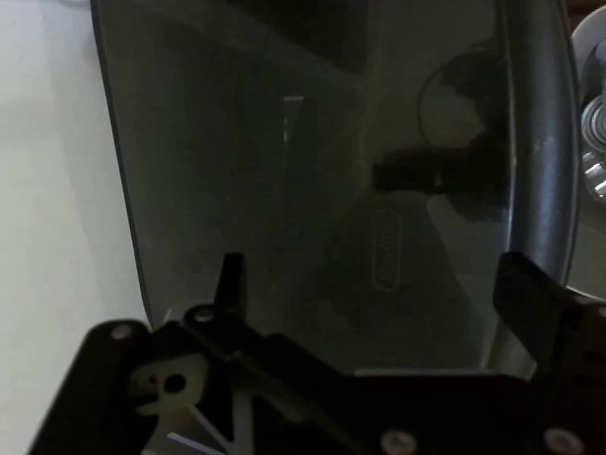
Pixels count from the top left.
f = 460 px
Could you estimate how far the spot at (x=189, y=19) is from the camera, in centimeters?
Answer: Roughly 25.2 centimeters.
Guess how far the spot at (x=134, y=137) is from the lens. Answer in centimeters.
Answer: Approximately 31.9 centimeters.
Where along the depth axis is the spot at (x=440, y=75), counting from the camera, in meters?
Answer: Somewhere near 0.189 meters.
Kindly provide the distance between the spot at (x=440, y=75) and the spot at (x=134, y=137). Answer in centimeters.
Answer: Approximately 21.6 centimeters.
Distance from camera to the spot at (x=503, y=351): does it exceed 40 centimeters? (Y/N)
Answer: N
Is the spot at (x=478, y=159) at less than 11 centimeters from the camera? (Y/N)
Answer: N
